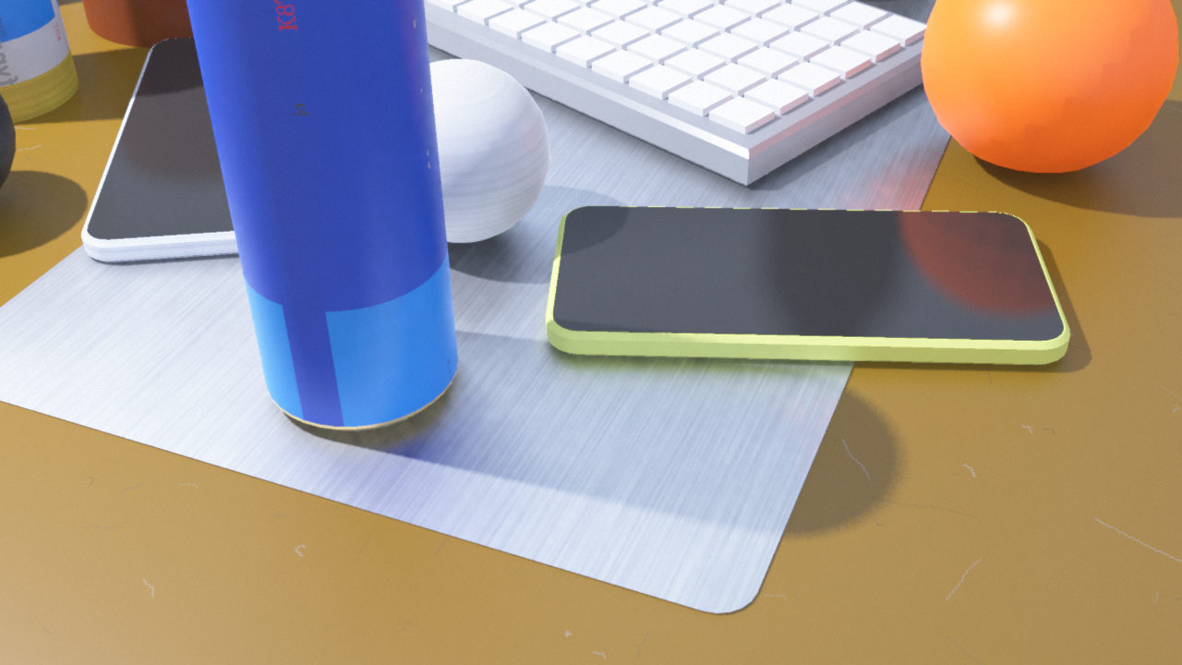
### What's the distance to the phone located at (803,285) from the camera position? Report lengths in cm. Tell me briefly.
Estimated at 39.4 centimetres.

### closer to camera: point (741,69) or point (293,228)? Tell me briefly.
That's point (293,228).

### How far is the phone located at (803,285) to point (741,69)? Report lengths in cm. Tell me briefly.
Best guess: 12.7 centimetres.

### Point (843,297) is less than 24 centimetres from camera, true?
No.

### If you measured from the camera, would point (1029,58) or point (486,53) be closer? Tell me briefly.
It's point (1029,58).

### Give me the direct distance from point (843,297) to point (1029,58). Report lengths in cm. Tell me briefly.
That's roughly 10.0 centimetres.

### Measure how far point (865,282) and point (293,228) are from each other. Report lengths in cm. Tell me briefly.
17.1 centimetres

